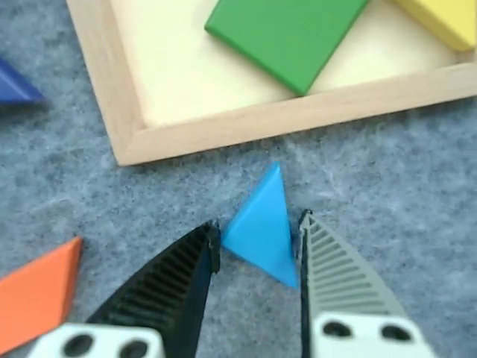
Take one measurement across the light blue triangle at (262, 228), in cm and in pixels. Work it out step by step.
Actual size ~ 2.2 cm
Edge pixels: (223, 235), (288, 225)
Apparent size = sqrt((288 - 223)**2 + (235 - 225)**2) = 66 px
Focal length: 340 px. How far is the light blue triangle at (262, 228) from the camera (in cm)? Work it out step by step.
Depth = focal length * actual size / apparent size = 340 * 2.2 / 66 = 11.3 cm
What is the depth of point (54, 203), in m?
0.122
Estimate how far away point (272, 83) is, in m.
0.109
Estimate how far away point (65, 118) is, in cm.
11.3
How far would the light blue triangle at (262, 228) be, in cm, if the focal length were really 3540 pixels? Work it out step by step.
Depth = focal length * actual size / apparent size = 3540 * 2.2 / 66 = 118.0 cm
